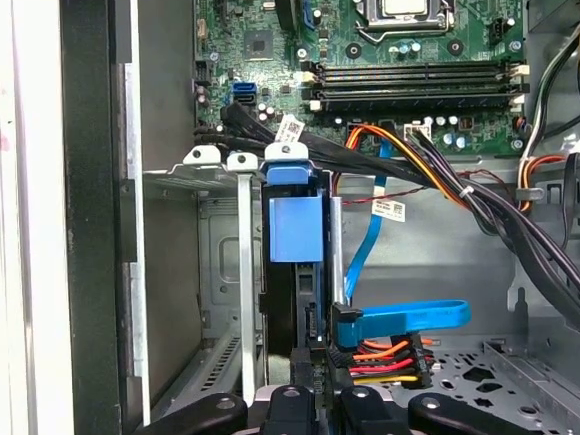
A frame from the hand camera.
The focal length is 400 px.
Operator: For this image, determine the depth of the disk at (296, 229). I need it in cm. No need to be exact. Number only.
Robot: 16
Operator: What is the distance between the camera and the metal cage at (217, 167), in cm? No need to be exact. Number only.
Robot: 17
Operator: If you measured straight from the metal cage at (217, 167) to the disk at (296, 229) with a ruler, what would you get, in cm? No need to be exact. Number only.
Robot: 4
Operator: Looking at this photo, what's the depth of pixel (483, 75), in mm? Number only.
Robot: 282
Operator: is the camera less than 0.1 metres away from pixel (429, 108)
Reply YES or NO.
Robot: NO
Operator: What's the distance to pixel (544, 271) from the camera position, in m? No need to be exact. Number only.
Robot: 0.19
